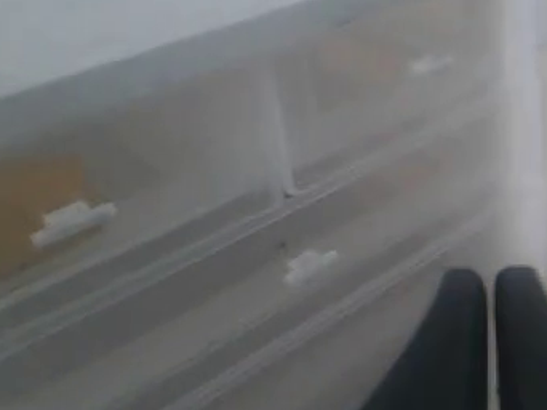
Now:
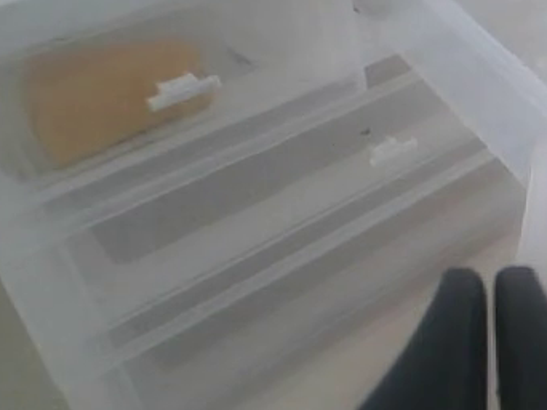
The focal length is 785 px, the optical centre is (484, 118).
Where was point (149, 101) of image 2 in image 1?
[33, 237]
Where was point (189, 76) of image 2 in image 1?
[80, 203]
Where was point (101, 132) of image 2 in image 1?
out of view
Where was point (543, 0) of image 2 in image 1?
[473, 97]
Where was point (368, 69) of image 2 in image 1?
[286, 178]
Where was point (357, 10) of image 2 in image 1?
[275, 117]
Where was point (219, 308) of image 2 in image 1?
out of view
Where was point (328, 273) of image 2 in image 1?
[236, 402]
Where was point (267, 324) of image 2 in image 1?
out of view
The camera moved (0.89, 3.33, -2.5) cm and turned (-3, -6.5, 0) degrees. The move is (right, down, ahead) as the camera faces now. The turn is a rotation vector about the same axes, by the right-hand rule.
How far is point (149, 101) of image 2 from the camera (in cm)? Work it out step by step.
In image 1: (33, 237)
Lens distortion: too large to triangulate
Estimated depth: about 32.8 cm
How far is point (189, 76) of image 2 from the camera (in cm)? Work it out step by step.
In image 1: (80, 203)
Lens distortion: small
With the camera's turn undone = (80, 203) rotated by (3, 6.5, 0) degrees = (188, 158)
Shift in y = 158 - 76 = 82 px
Pixels from centre = 158 - 118 = 40 px
Depth = (focal length * move down - pixels from centre * move ahead) / shift = (785 * 3.33 - 40 * (-2.5)) / 82 = (2614.05 - (-100)) / 82 = 2714.05 / 82 = 33.1 cm
